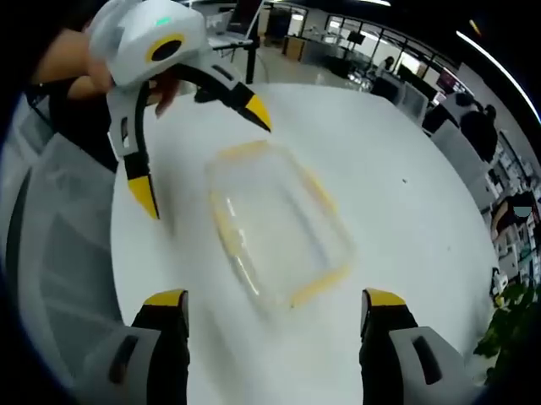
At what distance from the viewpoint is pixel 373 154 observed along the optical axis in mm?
373

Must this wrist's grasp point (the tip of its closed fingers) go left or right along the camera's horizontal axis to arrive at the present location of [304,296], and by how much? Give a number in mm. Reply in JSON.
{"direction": "right", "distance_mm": 27}

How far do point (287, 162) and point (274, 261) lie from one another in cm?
17.5

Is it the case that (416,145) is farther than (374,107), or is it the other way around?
(374,107)

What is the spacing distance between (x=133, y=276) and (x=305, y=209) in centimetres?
26.3

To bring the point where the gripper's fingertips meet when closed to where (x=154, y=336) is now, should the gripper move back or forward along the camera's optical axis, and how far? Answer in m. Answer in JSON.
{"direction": "back", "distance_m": 0.082}

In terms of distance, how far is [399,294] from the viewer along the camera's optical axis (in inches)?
8.05

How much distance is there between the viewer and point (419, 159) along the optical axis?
0.438 meters

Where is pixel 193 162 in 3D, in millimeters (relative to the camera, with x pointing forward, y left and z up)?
(277, 136, 76)

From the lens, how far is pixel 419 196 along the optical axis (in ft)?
1.089

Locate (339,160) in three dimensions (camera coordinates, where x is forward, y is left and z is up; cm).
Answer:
(33.2, -13.2, 9.3)

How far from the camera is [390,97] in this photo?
2708mm

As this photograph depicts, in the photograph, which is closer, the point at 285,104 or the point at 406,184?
the point at 406,184

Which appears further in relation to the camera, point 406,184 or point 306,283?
point 406,184

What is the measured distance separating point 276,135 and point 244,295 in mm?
296

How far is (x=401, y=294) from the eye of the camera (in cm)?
20.3

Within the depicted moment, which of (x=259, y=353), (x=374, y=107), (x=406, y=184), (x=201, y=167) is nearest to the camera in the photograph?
(x=259, y=353)

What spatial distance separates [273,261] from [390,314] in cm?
16.2

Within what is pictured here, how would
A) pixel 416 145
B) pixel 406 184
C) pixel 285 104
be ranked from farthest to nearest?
1. pixel 416 145
2. pixel 285 104
3. pixel 406 184

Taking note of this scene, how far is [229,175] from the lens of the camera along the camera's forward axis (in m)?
0.272

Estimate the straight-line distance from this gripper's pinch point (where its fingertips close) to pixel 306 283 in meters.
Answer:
0.090

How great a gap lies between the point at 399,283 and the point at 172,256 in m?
0.335

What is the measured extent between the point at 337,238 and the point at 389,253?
0.101 metres

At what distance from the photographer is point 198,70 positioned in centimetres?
11.8

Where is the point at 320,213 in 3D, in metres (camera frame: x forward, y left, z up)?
(0.259, -0.070, -0.010)

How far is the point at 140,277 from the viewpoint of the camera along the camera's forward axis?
17.1 centimetres

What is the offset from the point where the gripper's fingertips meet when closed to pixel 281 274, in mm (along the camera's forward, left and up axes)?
(78, 1, -27)
